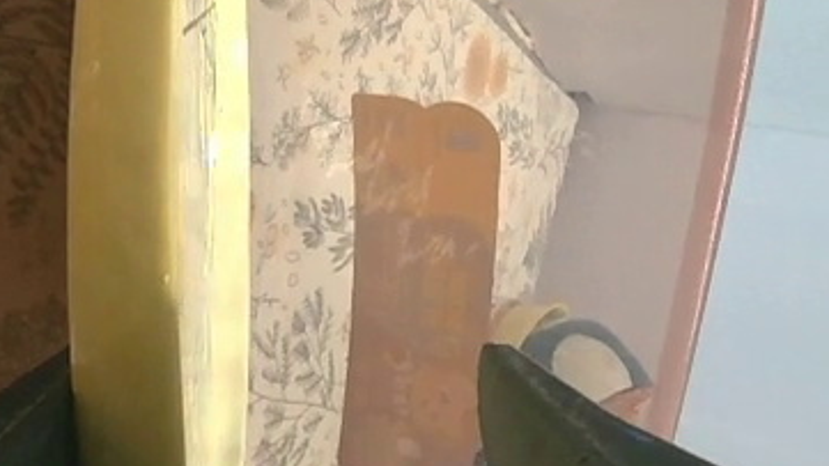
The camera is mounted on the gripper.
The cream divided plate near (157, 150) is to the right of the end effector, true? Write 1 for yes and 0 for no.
0

